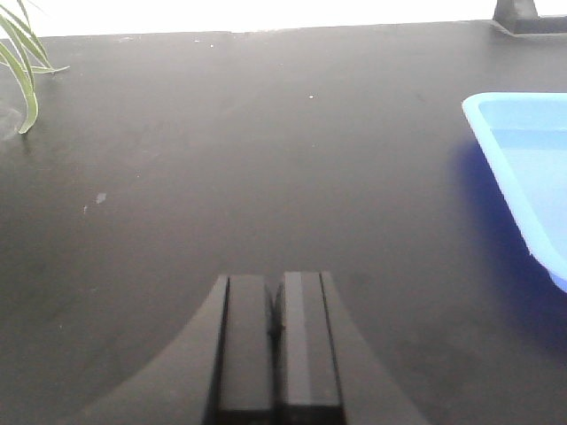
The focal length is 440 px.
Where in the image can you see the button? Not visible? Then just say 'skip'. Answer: skip
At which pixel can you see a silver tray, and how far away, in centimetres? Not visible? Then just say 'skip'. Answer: skip
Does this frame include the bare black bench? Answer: Yes
